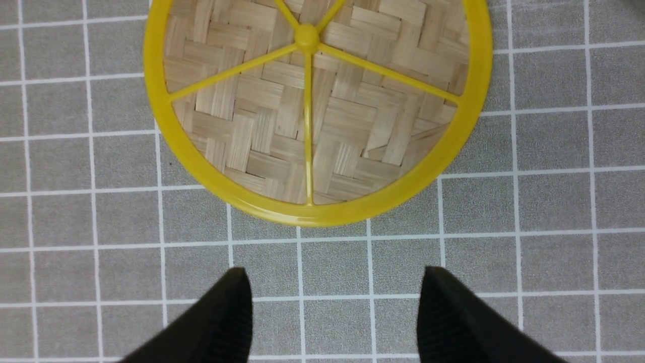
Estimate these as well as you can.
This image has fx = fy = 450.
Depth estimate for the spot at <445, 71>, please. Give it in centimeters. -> 27.6
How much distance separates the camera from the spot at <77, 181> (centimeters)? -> 31.9
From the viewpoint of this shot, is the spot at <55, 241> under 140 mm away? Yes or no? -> no
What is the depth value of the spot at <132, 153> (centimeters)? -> 31.6
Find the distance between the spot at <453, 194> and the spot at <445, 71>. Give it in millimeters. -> 79
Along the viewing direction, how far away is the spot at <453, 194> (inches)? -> 11.7
